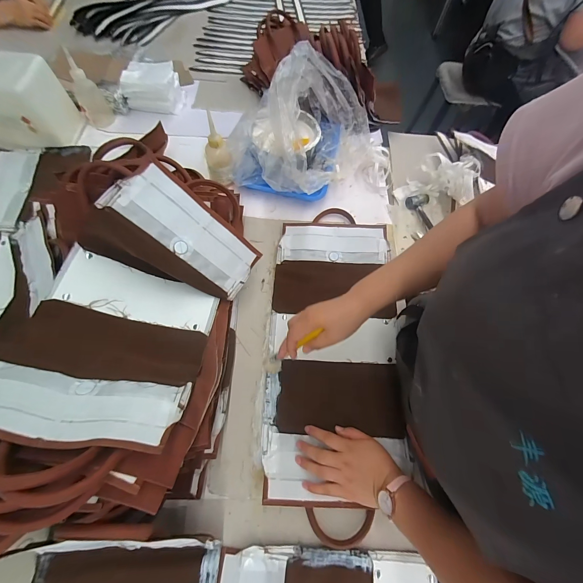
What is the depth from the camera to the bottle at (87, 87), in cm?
70.3
